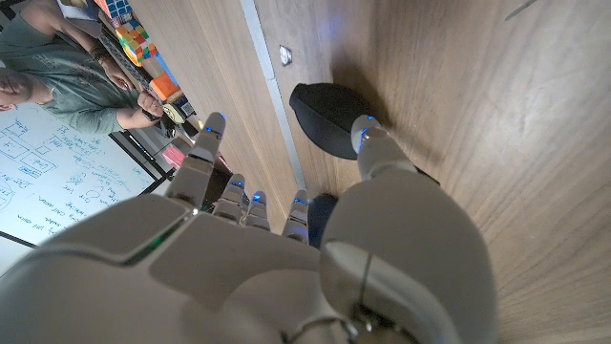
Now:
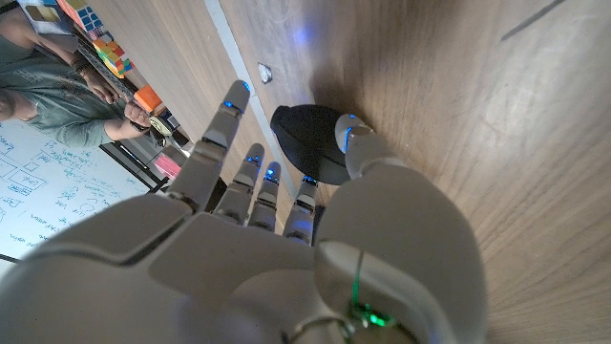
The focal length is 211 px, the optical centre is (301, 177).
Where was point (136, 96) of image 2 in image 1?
[151, 84]
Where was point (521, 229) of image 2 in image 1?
[519, 210]
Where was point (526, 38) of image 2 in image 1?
[527, 18]
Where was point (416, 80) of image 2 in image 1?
[427, 60]
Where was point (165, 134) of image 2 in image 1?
[177, 122]
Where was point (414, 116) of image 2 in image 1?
[424, 95]
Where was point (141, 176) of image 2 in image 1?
[147, 167]
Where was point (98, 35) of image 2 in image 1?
[121, 23]
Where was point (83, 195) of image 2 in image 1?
[90, 181]
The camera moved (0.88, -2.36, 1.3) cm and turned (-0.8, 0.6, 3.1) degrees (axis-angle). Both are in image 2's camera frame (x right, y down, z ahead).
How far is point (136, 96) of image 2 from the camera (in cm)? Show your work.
Match in image 1: (151, 84)
Lens distortion: small, but non-square pixels can throw off triangulation
Estimated depth: about 58.8 cm
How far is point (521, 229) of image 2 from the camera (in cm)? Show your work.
Match in image 1: (519, 210)
Lens distortion: small
Without the rotation = (519, 210) rotated by (0.8, -0.6, -3.1) degrees = (515, 195)
Disparity in y = 195 - 229 = -34 px
Pixels from centre = 195 - 177 = 18 px
Depth = (focal length * move down - pixels from centre * move ahead) / disparity = (211 * (-2.36) - 18 * 1.3) / (-34) = (-497.96 - 23.4) / (-34) = -521.36 / (-34) = 15.3 cm
